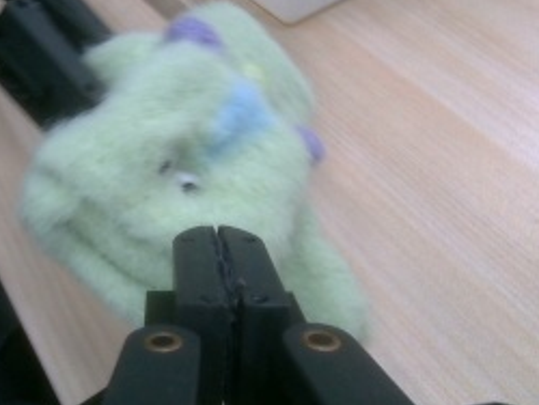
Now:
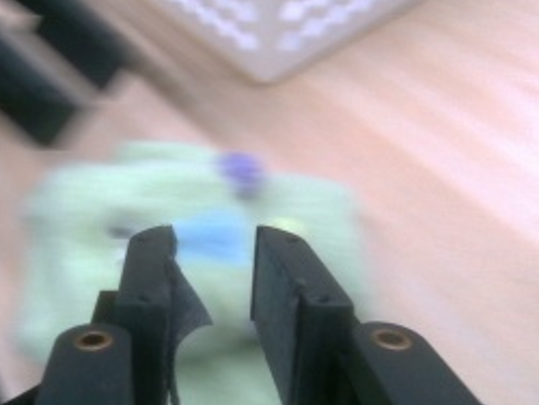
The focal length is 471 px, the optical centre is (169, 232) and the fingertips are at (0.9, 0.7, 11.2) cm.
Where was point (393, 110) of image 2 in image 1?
[415, 53]
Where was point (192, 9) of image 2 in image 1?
out of view
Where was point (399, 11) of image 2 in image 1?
out of view
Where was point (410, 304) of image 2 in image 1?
[426, 237]
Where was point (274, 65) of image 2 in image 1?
[297, 5]
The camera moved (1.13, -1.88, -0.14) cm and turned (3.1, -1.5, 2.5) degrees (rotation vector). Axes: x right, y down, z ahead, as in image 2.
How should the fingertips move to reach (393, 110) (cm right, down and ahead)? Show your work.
Match in image 1: (415, 53)
Lens distortion: small
Without the rotation = (415, 53) rotated by (-3.1, 1.5, -2.5) degrees = (418, 69)
Shift in y = 69 - 110 = -41 px
Pixels from centre = 69 - 232 = -163 px
Depth = (focal length × move down - pixels from centre × move ahead) / shift = (471 × (-1.88) - (-163) × (-0.14)) / (-41) = (-885.48 - 22.82) / (-41) = -908.3 / (-41) = 22.2 cm
Right of the camera = (x - centre x) × depth / focal length = (393 - 169) × 22.2 / 471 = 10.6 cm
Down from the camera = (y - centre y) × depth / focal length = (110 - 232) × 22.2 / 471 = -5.8 cm
From the fingertips = (right, down, depth) - fingertips = (10.6, -5.8, 22.2) - (0.9, 0.7, 11.2) = (9.7, -6.5, 11.0) cm
Would closing now pinch that exact spot? no
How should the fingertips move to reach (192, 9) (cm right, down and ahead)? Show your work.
Match in image 1: out of view, so can't triangulate
Depth by eye ≈ 24.5 cm
Right of the camera = (x - centre x) × depth / focal length = (192 - 169) × 24.5 / 471 = 1.2 cm
Down from the camera = (y - centre y) × depth / focal length = (9 - 232) × 24.5 / 471 = -11.6 cm
From the fingertips = (right, down, depth) - fingertips = (1.2, -11.6, 24.5) - (0.9, 0.7, 11.2) = (0.3, -12.3, 13.3) cm
Would closing now pinch that exact spot? no
